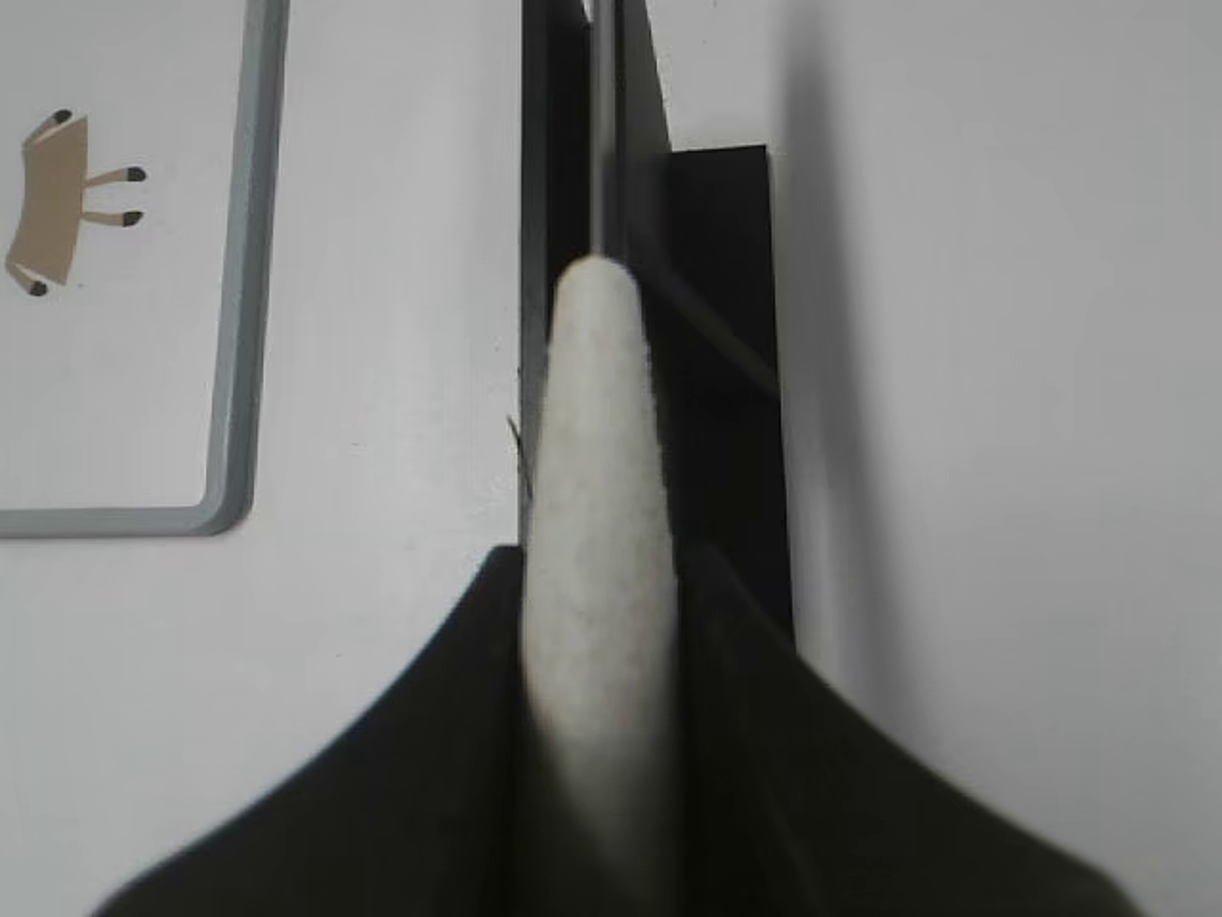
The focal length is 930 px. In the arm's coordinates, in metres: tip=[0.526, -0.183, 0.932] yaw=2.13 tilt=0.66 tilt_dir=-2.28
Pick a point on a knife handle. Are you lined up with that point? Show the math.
Knife handle: pixel (602, 518)
Going straight down, the gripper lands at: (605, 619)
Error right in the image ≈ 0.005 m
Error up in the image ≈ 0.011 m
Image right, in the arm's axes = (cos(yaw), sin(yaw)) = (cos(2.13), sin(2.13)) = (-0.531, 0.848)
Image up, in the arm's axes = (-sin(yaw), cos(yaw)) = (-0.848, -0.531)
Move = error right × image right + error up × image up = 0.005 × (-0.531, 0.848) + 0.011 × (-0.848, -0.531) = (-0.012, -0.002) m
New position = tip + move = (0.526, -0.183) + (-0.012, -0.002) = (0.514, -0.185) m
Length of the move = √((-0.012)² + (-0.002)²) = 0.012 m
Lined up (within 0.02 m)? 0.012 < 0.02, so yes
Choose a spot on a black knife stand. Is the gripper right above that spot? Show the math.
Black knife stand: pixel (716, 287)
Going straight down, the gripper lands at: (605, 619)
Error right in the image ≈ 0.004 m
Error up in the image ≈ 0.098 m
Image right, in the arm's axes = (cos(yaw), sin(yaw)) = (cos(2.13), sin(2.13)) = (-0.531, 0.848)
Image up, in the arm's axes = (-sin(yaw), cos(yaw)) = (-0.848, -0.531)
Move = error right × image right + error up × image up = 0.004 × (-0.531, 0.848) + 0.098 × (-0.848, -0.531) = (-0.085, -0.049) m
New position = tip + move = (0.526, -0.183) + (-0.085, -0.049) = (0.441, -0.232) m
Length of the move = √((-0.085)² + (-0.049)²) = 0.098 m
Lined up (within 0.02 m)? 0.098 ≥ 0.02, so no
